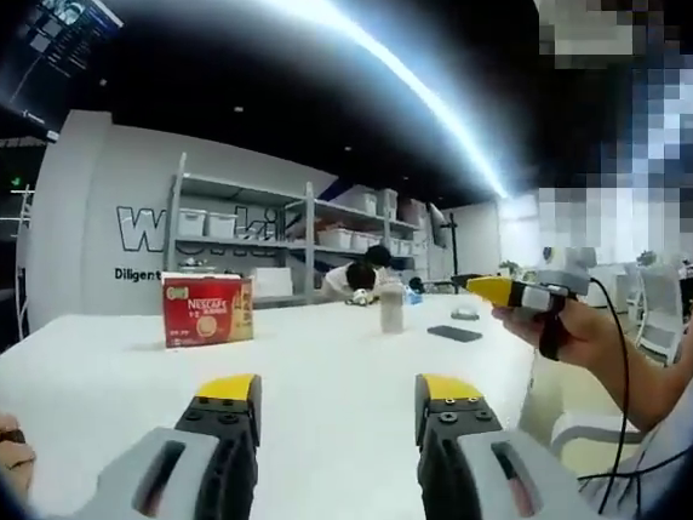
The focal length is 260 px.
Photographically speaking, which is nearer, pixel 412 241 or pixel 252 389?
pixel 252 389

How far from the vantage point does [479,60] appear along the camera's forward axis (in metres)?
1.49

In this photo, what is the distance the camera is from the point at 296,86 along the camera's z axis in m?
2.01

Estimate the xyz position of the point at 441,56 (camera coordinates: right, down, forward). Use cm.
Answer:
(80.1, -171.8, 154.1)

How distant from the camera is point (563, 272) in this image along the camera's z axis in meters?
0.22

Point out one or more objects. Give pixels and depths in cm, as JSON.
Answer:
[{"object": "red cardboard coffee box", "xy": [207, 310], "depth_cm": 55.0}, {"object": "white table", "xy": [331, 366], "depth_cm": 46.4}]

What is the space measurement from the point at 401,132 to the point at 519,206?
131.70 inches

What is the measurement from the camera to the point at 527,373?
1.053 ft

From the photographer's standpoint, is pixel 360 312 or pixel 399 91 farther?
pixel 399 91

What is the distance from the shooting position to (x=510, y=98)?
1920 millimetres

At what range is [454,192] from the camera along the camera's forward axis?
493.9 centimetres

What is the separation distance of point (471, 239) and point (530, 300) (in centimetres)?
575.2

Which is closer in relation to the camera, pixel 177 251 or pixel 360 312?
pixel 360 312

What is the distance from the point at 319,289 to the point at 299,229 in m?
0.89

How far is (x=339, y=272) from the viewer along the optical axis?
1.98m

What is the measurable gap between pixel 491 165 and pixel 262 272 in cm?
382.1

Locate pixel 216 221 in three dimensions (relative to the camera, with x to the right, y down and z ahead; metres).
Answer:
(-1.215, -0.362, 2.159)

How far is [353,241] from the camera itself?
3469mm
